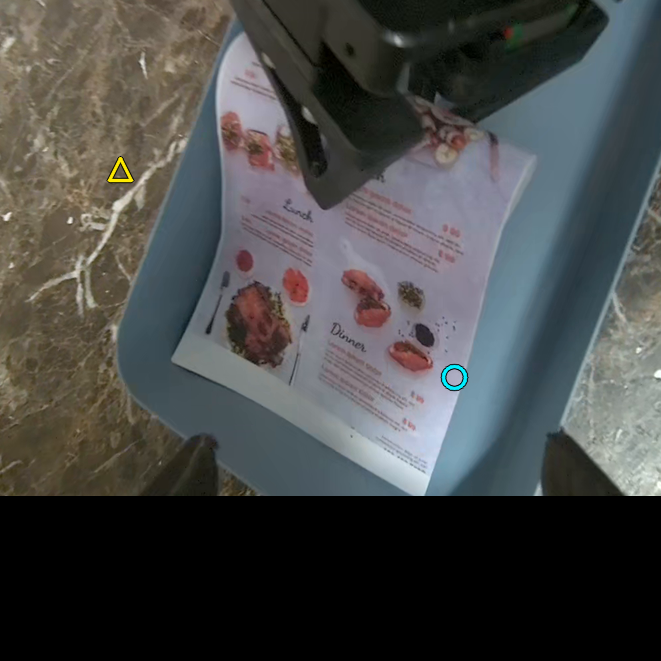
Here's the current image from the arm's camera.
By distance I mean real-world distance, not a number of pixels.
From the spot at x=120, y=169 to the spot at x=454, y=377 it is 22 cm.
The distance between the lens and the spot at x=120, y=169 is 28 cm.
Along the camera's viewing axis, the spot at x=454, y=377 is 19 cm out.
